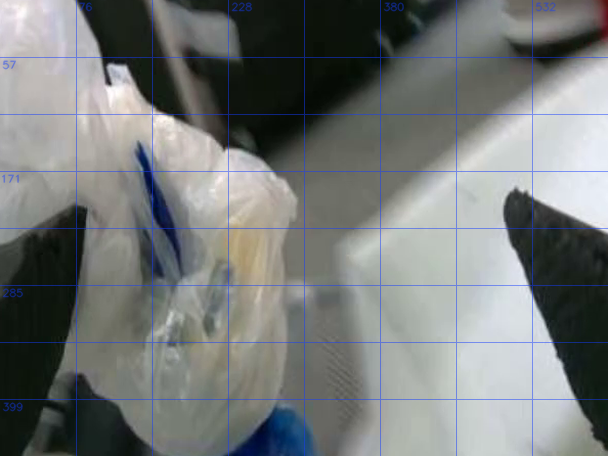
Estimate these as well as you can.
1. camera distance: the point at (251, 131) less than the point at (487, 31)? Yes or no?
yes
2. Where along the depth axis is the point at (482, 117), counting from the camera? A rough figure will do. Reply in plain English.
It's about 1.3 meters away.
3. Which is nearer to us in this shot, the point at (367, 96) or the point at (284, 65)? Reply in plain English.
Closer: the point at (284, 65)
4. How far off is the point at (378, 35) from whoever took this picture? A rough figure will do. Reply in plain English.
1.8 meters.
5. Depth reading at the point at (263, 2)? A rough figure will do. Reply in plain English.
That's 1.6 meters.
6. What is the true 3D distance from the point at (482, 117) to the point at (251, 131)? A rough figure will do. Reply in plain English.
Around 0.7 meters.
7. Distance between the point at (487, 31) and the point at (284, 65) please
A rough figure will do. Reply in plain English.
0.8 meters
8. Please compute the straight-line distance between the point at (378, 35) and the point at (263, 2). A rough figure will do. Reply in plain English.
0.4 meters or so.
